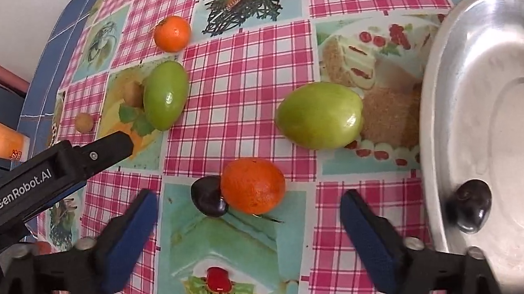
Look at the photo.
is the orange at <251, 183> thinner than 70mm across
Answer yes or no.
yes
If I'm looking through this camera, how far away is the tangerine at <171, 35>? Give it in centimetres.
21.5
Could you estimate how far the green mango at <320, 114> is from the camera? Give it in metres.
0.128
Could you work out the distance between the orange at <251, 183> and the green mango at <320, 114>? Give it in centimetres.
5.2
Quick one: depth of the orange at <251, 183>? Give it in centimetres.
13.4
